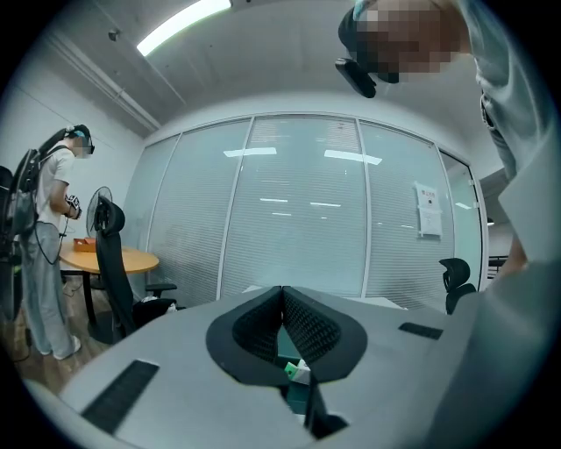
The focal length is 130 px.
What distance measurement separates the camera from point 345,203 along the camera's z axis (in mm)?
1014

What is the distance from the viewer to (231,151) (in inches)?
48.98

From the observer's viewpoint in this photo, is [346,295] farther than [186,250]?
No

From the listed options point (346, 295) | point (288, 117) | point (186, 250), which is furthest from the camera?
point (288, 117)

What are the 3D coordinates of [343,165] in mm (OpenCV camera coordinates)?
(543, -527, 1069)

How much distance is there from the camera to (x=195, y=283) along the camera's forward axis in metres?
1.07

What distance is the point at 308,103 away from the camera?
1.25m

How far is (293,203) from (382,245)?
82.2 centimetres

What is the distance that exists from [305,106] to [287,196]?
119.1cm

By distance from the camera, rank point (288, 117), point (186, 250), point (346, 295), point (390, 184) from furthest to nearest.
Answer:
point (288, 117)
point (186, 250)
point (390, 184)
point (346, 295)

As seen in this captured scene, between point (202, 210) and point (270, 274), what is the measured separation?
0.89m

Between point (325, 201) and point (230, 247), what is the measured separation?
885mm

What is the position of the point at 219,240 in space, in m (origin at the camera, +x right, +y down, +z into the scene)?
(-0.554, 0.148, 1.096)

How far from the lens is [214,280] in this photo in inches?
41.30

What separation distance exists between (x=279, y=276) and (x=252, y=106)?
198.4 centimetres

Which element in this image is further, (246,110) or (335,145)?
(246,110)

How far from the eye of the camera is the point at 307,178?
108.7 centimetres

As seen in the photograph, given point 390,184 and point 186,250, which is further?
point 186,250

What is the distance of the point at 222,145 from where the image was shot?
1.28 m

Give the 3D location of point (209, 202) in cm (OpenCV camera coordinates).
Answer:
(-71.0, -21.2, 117.6)

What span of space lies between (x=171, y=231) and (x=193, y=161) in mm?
847

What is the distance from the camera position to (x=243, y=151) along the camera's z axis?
121.8 centimetres

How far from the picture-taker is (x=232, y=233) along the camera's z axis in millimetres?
1088
